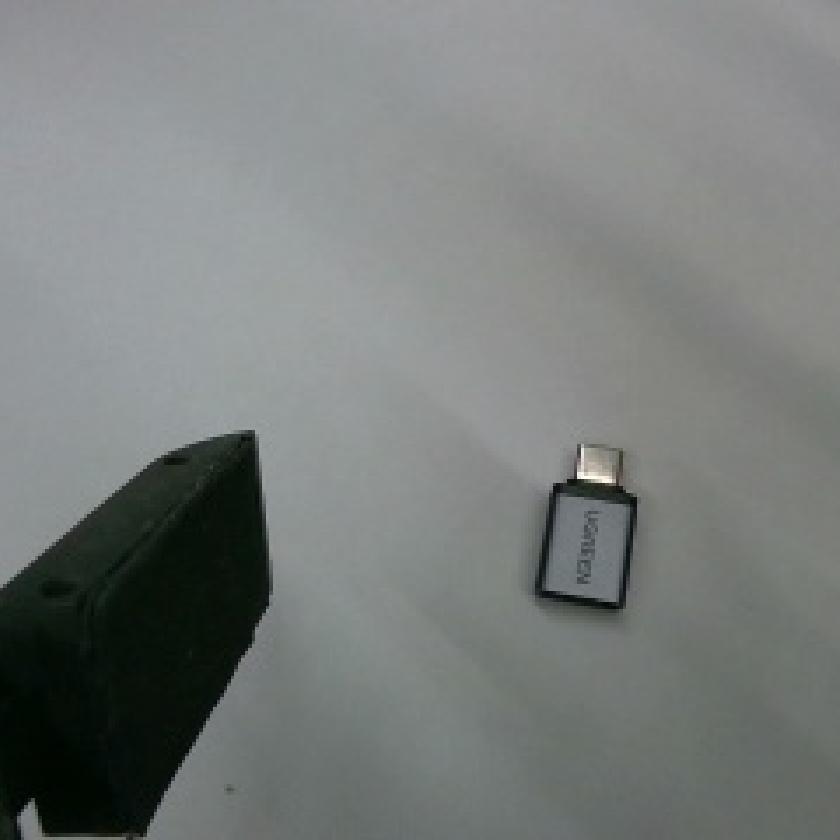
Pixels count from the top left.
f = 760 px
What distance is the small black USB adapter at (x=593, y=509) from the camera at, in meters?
0.13 meters

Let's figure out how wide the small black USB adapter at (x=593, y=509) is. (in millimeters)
13 millimeters

